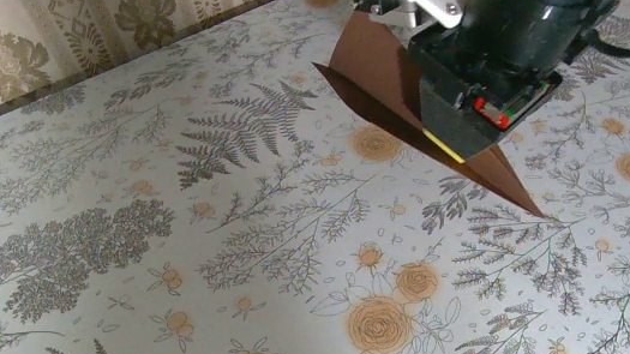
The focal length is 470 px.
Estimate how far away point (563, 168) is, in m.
0.384
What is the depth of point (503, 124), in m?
0.235
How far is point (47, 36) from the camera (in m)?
0.443
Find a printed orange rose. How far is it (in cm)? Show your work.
Position in the image: (379, 323)
Opposite edges: (358, 306), (401, 348)
Size in the image = sqrt((401 - 358)^2 + (348 - 306)^2) = 60 px
True size ≈ 3.9 cm
Depth = focal length * true size / size in the image = 470 * 3.9 / 60 = 30.6 cm
